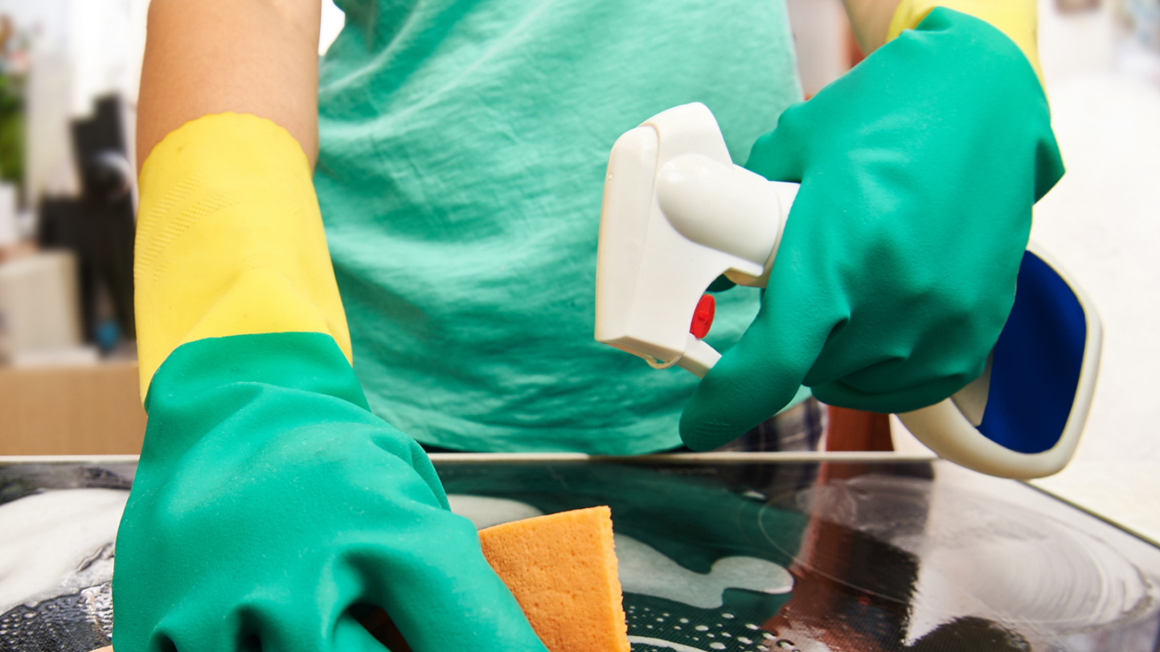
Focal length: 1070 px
The yellow glove cuff near (x=228, y=242) — how wide is it in reality? -> 9.8 cm
What's the spatial distance between the green rubber glove near (x=305, y=575) and the yellow glove cuff near (x=228, y=242)? -> 18.8 cm
Of the cardboard box near (x=53, y=411) and the yellow glove cuff near (x=228, y=242), which is a longer way from the camera? -> the cardboard box
